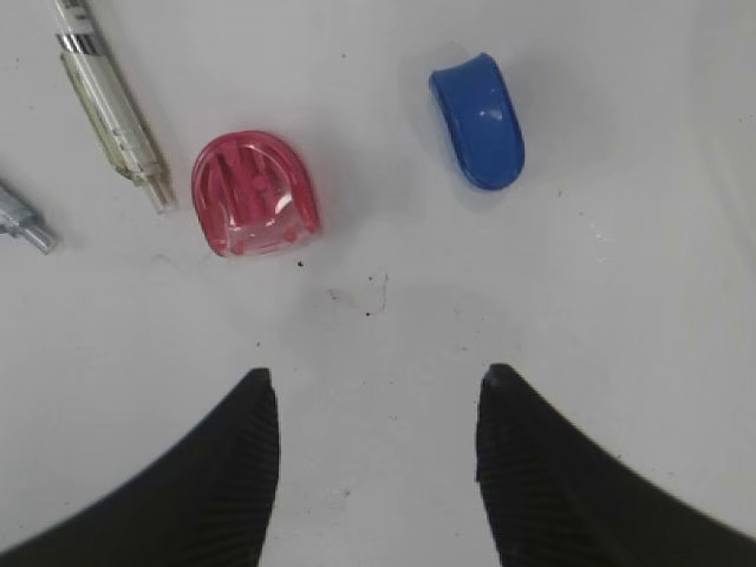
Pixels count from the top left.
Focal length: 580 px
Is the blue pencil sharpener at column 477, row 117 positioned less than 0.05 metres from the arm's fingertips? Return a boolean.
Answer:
False
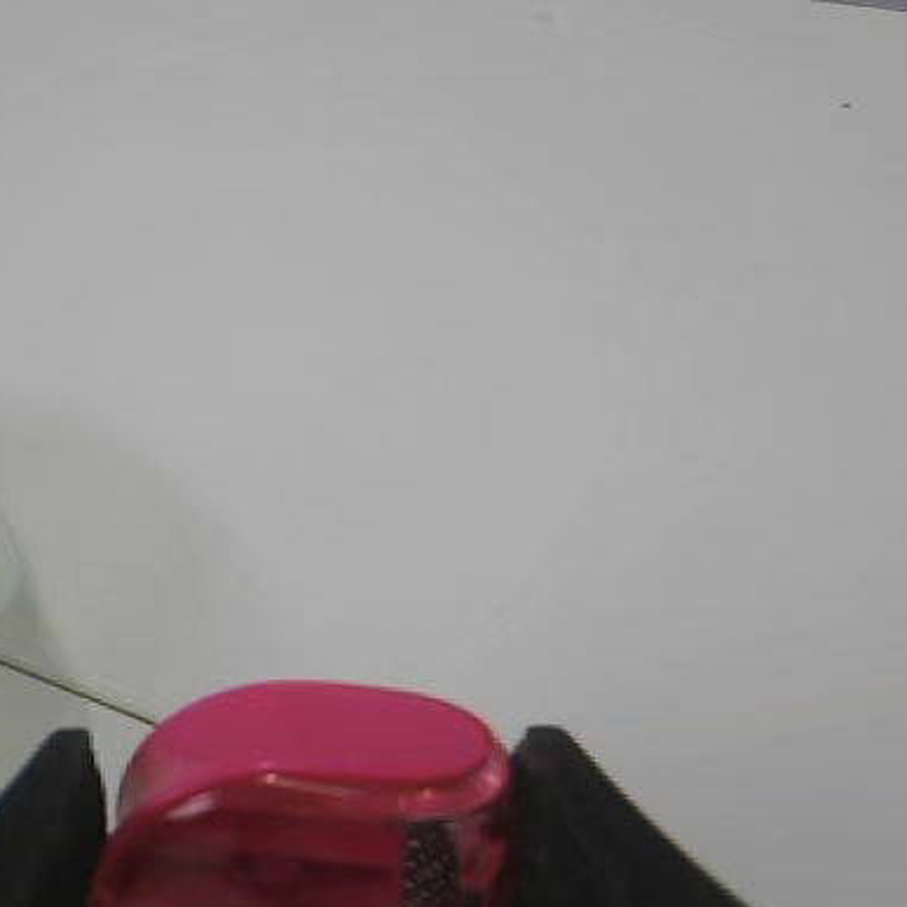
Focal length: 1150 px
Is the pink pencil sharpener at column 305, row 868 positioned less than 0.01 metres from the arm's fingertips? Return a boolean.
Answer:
False
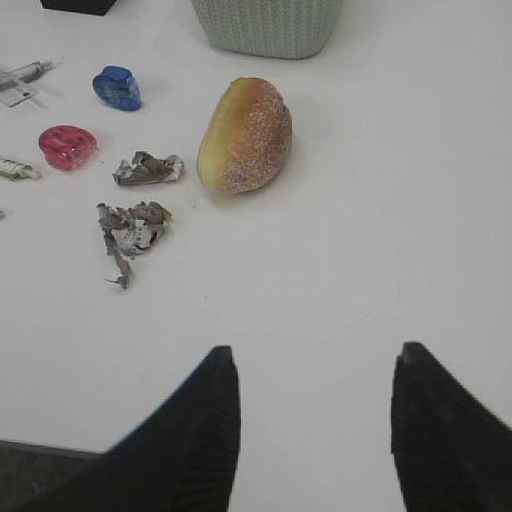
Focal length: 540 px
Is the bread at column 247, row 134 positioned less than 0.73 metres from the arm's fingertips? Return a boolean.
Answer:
True
